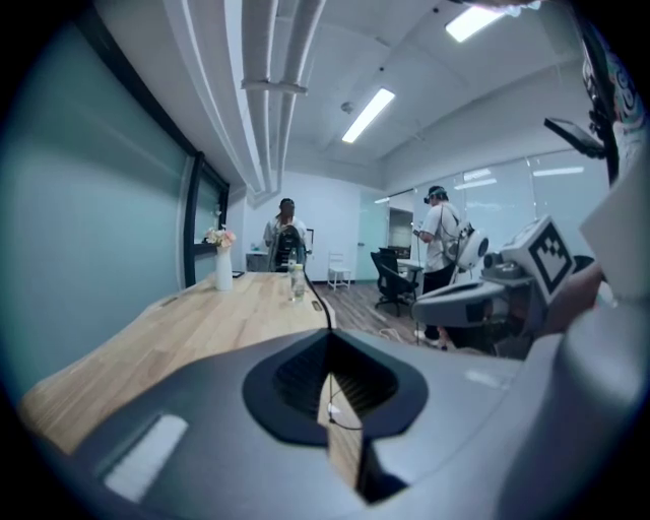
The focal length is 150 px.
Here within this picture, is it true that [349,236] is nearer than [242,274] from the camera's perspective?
No

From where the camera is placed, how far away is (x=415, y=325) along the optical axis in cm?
210.0

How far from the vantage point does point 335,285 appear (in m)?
3.910

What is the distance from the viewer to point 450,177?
8.242ft

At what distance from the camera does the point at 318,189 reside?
12.157 feet

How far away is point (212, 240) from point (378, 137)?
157.60 inches

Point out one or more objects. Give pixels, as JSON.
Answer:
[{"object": "thin wire", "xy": [332, 419]}]

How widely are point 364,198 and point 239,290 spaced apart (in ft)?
13.922

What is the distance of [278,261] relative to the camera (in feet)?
5.138

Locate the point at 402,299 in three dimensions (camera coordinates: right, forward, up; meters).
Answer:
(1.589, 3.040, -0.901)

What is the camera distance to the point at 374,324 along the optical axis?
2.165 m

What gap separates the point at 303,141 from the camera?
10.167 feet

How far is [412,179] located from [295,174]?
2.974 meters

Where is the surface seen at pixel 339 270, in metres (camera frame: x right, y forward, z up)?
(0.296, 3.928, -0.352)

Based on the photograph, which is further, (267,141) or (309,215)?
(309,215)

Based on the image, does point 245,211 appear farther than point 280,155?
Yes

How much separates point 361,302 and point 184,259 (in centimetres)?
295.4

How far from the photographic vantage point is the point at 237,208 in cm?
201.5
